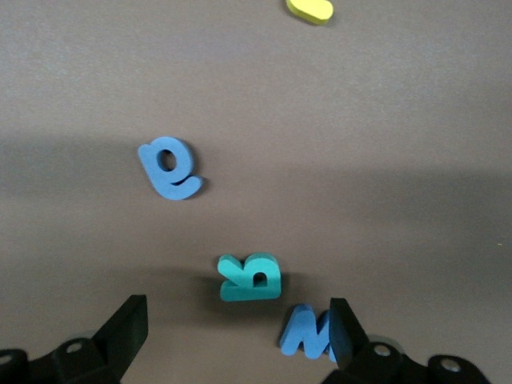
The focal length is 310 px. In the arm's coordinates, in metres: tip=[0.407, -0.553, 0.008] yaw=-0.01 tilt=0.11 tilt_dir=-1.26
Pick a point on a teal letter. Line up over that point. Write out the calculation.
Teal letter: at (250, 276)
Where the gripper would land: (239, 299)
Error right in the picture ≈ 0.007 m
Error up in the picture ≈ 0.017 m
Picture right, in the arm's axes = (cos(yaw), sin(yaw)) = (cos(-0.01), sin(-0.01)) = (1.000, -0.010)
Picture up, in the arm's axes = (-sin(yaw), cos(yaw)) = (0.010, 1.000)
Move = error right × picture right + error up × picture up = 0.007 × (1.000, -0.010) + 0.017 × (0.010, 1.000) = (0.007, 0.017) m
Goal = tip + move = (0.407, -0.553) + (0.007, 0.017) = (0.414, -0.536) m
Distance to move = √(0.007² + 0.017²) = 0.018 m
Lined up before the move (within 0.02 m)? 0.018 < 0.02, so yes
